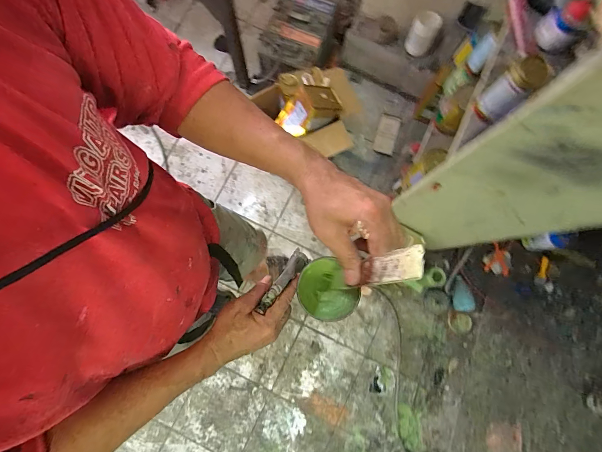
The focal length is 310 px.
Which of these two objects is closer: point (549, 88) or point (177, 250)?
point (177, 250)

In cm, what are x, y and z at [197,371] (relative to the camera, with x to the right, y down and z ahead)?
(-12.9, 18.3, 39.5)

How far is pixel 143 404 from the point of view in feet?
1.19

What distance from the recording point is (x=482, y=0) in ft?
3.51

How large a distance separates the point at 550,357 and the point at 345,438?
2.948 ft

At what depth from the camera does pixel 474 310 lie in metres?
1.33

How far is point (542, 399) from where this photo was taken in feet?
4.16

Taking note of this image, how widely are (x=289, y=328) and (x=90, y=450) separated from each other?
1043 millimetres

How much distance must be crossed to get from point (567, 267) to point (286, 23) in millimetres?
1609

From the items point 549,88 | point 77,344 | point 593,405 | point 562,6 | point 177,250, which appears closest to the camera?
point 77,344

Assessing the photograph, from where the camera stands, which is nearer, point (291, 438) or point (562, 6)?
point (562, 6)

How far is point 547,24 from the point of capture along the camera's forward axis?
2.244 ft

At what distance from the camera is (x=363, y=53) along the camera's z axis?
1.42m

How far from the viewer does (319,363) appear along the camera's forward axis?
4.288 ft

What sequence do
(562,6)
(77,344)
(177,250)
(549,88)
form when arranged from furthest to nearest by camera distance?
(562,6) → (549,88) → (177,250) → (77,344)

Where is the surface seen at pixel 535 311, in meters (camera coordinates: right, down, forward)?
(0.977, 0.357, 1.312)

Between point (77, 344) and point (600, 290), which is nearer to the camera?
point (77, 344)

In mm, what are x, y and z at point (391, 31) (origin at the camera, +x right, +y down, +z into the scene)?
(378, -814, 1322)

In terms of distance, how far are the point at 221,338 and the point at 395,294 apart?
108.9 centimetres

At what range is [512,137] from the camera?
0.51 m

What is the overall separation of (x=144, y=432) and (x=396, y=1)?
197.7 cm

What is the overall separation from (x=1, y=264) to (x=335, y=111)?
1.12m

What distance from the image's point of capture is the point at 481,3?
3.511 feet
